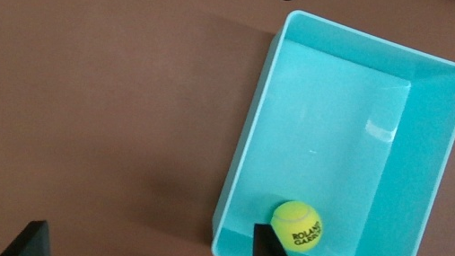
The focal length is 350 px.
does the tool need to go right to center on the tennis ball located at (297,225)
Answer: yes
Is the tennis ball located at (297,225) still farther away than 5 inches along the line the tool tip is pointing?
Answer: yes
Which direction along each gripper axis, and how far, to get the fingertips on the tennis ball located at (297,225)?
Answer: right by 6.9 inches, then down by 5.3 inches, then forward by 11.3 inches
